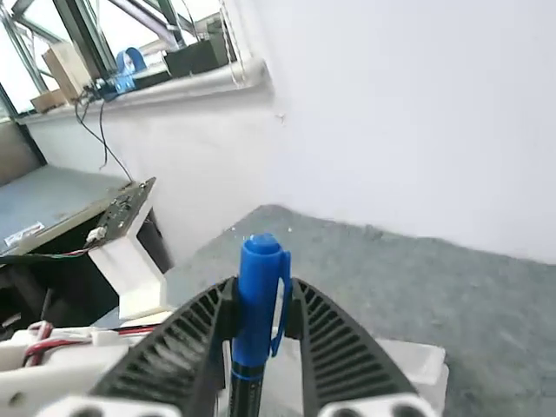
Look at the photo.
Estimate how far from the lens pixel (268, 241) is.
4.8 inches.

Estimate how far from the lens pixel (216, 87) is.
26.4 inches.

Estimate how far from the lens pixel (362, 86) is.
19.3 inches.

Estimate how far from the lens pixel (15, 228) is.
50.7 inches.

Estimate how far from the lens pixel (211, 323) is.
4.0 inches.

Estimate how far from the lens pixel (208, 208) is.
39.2 inches.

